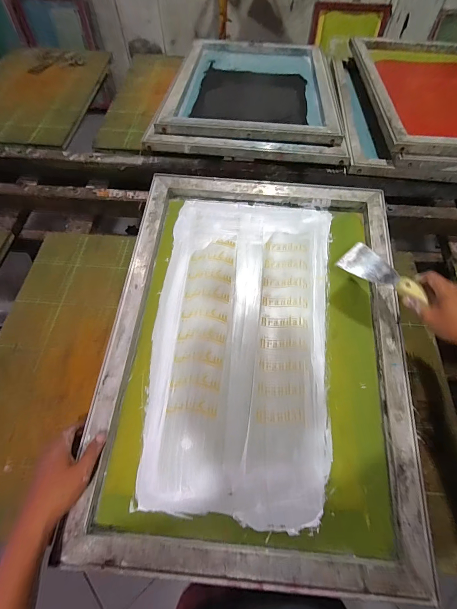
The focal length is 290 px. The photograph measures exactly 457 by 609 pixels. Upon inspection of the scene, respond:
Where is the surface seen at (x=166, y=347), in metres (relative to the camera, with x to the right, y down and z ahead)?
(-0.112, 0.079, 0.541)

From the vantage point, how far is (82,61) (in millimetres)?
1119

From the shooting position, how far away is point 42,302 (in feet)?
2.044

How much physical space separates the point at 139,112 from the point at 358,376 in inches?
39.13

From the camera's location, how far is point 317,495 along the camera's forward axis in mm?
435

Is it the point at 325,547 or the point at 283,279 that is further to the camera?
the point at 283,279

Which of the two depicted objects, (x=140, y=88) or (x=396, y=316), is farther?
(x=140, y=88)

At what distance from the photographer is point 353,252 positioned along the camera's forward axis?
1.764 ft

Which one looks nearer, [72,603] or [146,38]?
[72,603]

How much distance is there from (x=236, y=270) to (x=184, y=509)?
1.379 ft

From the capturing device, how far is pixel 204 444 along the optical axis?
1.551 ft

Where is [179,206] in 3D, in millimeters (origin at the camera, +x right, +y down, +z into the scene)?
(-109, -221, 678)

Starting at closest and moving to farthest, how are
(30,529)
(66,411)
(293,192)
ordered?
(30,529) → (66,411) → (293,192)

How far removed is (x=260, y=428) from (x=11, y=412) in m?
0.435

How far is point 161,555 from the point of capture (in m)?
0.392

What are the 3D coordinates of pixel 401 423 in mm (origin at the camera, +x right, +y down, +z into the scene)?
(275, 190, 454)

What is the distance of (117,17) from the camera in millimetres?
2034

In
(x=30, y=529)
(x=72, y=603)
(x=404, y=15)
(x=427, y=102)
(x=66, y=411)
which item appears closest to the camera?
(x=30, y=529)

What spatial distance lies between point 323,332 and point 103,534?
1.525 ft

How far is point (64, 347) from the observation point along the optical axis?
1.903 feet

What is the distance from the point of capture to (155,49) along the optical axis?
212.6 centimetres

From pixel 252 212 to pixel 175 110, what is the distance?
39.9cm

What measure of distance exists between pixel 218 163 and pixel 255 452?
686 mm
